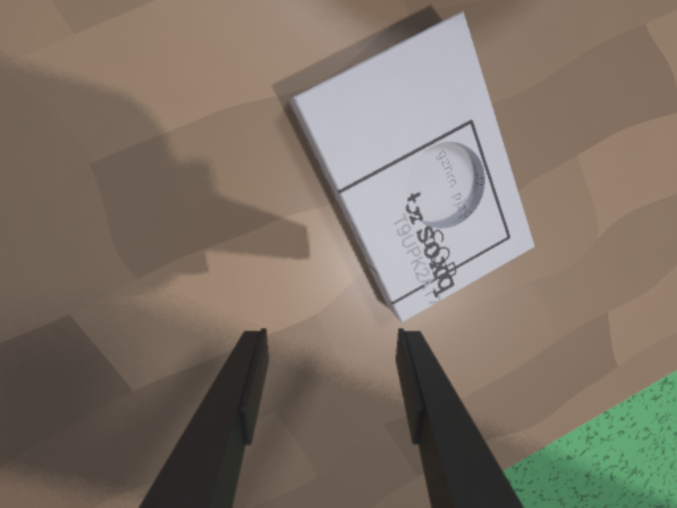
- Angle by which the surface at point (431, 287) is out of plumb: 90 degrees
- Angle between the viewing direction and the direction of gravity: 21 degrees
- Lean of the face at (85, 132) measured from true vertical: 90 degrees
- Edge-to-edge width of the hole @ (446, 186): 27 millimeters
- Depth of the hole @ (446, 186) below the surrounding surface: 5 millimeters
